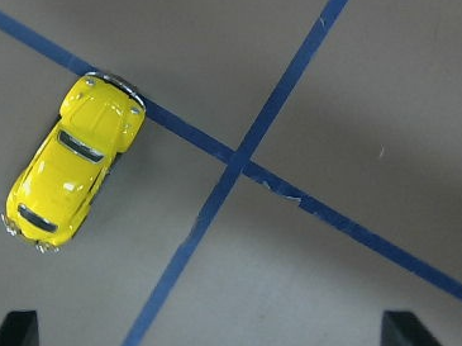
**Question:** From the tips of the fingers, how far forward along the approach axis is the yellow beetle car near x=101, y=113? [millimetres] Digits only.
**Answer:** 160

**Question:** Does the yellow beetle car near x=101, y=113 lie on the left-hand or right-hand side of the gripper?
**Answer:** left

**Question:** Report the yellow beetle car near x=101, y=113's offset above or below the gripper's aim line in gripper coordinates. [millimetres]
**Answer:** up by 42

